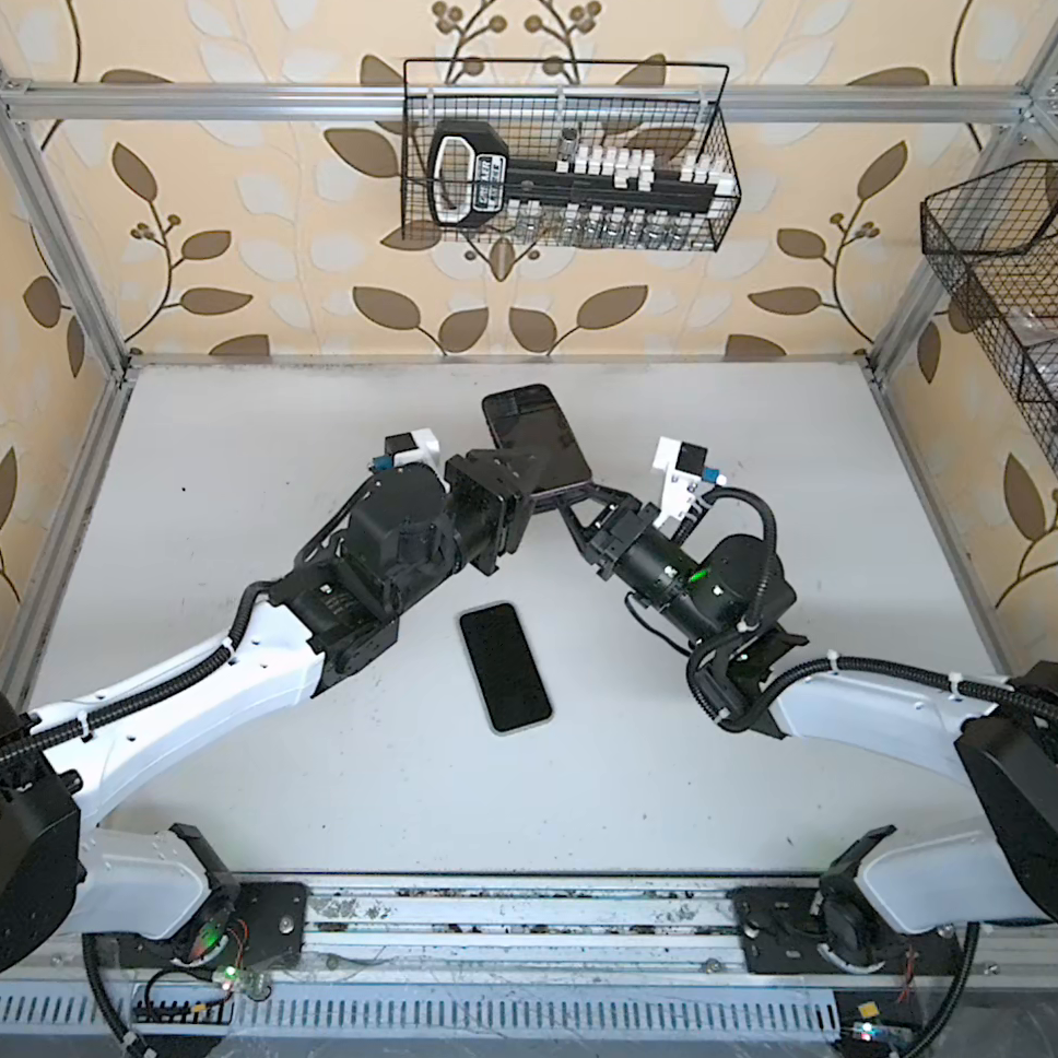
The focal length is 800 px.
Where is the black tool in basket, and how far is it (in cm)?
(472, 180), 85.3 cm
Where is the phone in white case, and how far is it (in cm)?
(507, 673), 90.3 cm
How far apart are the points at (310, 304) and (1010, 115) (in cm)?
91.0
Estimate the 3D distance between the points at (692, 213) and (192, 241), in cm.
65.6
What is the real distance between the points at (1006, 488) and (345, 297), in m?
0.910
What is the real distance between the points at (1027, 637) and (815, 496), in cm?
28.1
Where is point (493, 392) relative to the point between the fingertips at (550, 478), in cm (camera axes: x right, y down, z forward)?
-5.1, -8.5, 5.7
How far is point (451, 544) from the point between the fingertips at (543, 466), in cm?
14.5
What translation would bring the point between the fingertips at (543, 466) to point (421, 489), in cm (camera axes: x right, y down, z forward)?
-10.7, 1.2, -16.4
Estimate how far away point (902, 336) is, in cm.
118.8
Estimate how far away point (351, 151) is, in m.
0.992
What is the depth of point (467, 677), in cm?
91.0
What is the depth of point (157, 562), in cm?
101.7
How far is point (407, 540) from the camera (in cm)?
57.3
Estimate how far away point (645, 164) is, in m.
0.827
